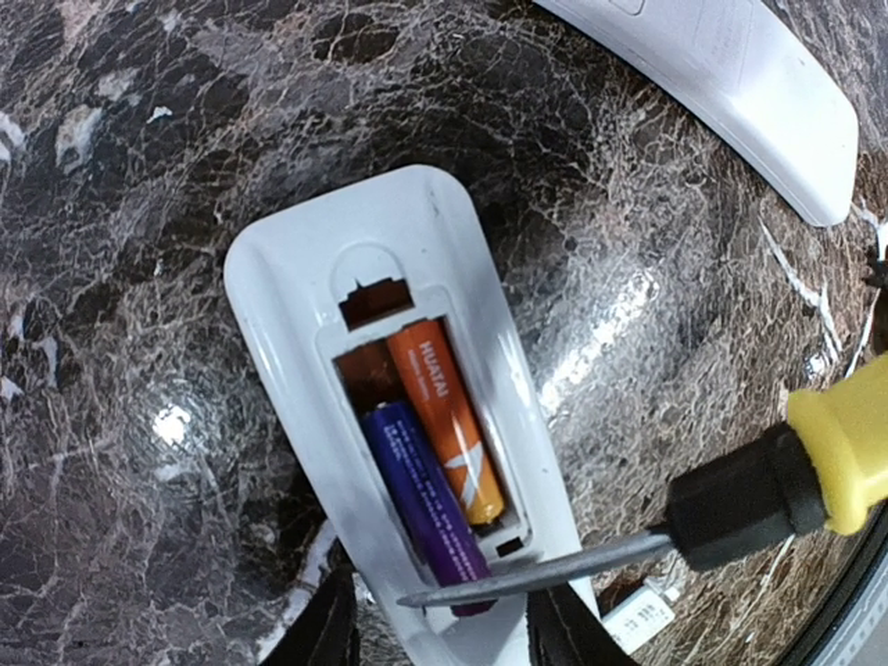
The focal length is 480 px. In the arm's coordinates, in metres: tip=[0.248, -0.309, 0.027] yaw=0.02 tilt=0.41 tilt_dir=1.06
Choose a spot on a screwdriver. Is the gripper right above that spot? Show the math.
Screwdriver: pixel (815, 472)
Going straight down, the gripper lands at: (443, 587)
Gap right in the picture: about 0.028 m
Gap up in the picture: about 0.042 m
Picture right, in the arm's axes = (cos(yaw), sin(yaw)) = (cos(0.02), sin(0.02)) = (1.000, 0.020)
Picture up, in the arm's axes = (-sin(yaw), cos(yaw)) = (-0.020, 1.000)
Move = gap right * picture right + gap up * picture up = 0.028 * (1.000, 0.020) + 0.042 * (-0.020, 1.000) = (0.027, 0.043) m
Target = tip + move = (0.248, -0.309) + (0.027, 0.043) = (0.275, -0.266) m
Length of the move = sqrt(0.027^2 + 0.043^2) = 0.051 m
Lined up (within 0.02 m)? 0.051 >= 0.02, so no
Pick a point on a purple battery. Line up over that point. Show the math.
Purple battery: pixel (423, 498)
Going straight down, the gripper lands at: (443, 587)
Gap right in the picture: about -0.005 m
Gap up in the picture: about 0.025 m
Picture right, in the arm's axes = (cos(yaw), sin(yaw)) = (cos(0.02), sin(0.02)) = (1.000, 0.020)
Picture up, in the arm's axes = (-sin(yaw), cos(yaw)) = (-0.020, 1.000)
Move = gap right * picture right + gap up * picture up = -0.005 * (1.000, 0.020) + 0.025 * (-0.020, 1.000) = (-0.005, 0.025) m
Target = tip + move = (0.248, -0.309) + (-0.005, 0.025) = (0.243, -0.284) m
Length of the move = sqrt((-0.005)^2 + 0.025^2) = 0.025 m
Lined up to begin with (within 0.02 m)? 0.025 >= 0.02, so no
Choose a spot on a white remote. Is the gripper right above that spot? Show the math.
White remote: pixel (723, 56)
Going straight down, the gripper lands at: (443, 587)
Gap right in the picture: about 0.079 m
Gap up in the picture: about 0.126 m
Picture right, in the arm's axes = (cos(yaw), sin(yaw)) = (cos(0.02), sin(0.02)) = (1.000, 0.020)
Picture up, in the arm's axes = (-sin(yaw), cos(yaw)) = (-0.020, 1.000)
Move = gap right * picture right + gap up * picture up = 0.079 * (1.000, 0.020) + 0.126 * (-0.020, 1.000) = (0.076, 0.128) m
Target = tip + move = (0.248, -0.309) + (0.076, 0.128) = (0.324, -0.181) m
Length of the move = sqrt(0.076^2 + 0.128^2) = 0.149 m
Lined up (within 0.02 m)? 0.149 >= 0.02, so no
